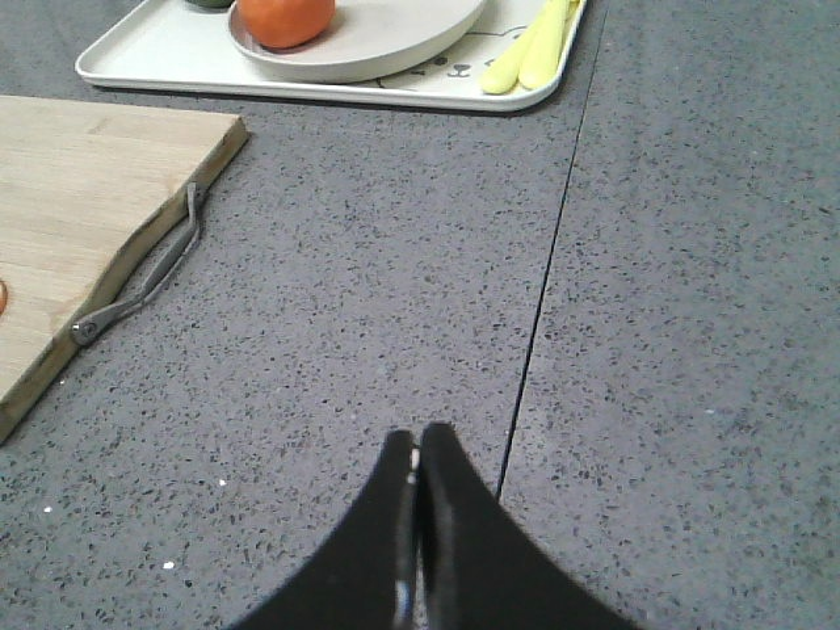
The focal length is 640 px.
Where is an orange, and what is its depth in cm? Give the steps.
Pixel: (278, 22)
Edge pixels: (243, 24), (327, 24)
Size in pixels = 327 - 243 = 84 px
Physical size ≈ 6.0 cm
Distance from the camera = focal length × physical size / size in pixels = 640 × 6.0 / 84 = 45.7 cm
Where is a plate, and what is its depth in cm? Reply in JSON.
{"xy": [374, 38], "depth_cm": 49.2}
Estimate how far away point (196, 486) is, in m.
0.266
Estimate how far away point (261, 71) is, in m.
0.483
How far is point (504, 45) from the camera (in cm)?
45.6
